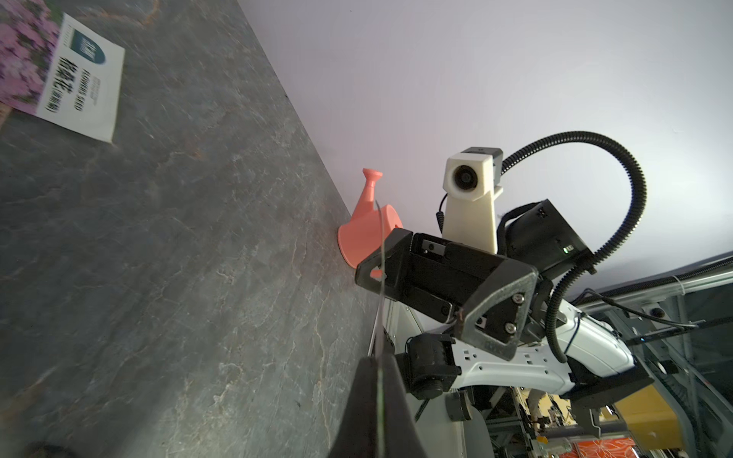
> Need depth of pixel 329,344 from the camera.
About 39.6 centimetres
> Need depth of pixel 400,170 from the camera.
About 63.3 centimetres
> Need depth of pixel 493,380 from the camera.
About 41.0 centimetres
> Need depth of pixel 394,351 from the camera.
About 58.4 centimetres
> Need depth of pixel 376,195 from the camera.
About 66.1 centimetres
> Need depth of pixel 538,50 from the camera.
About 51.2 centimetres
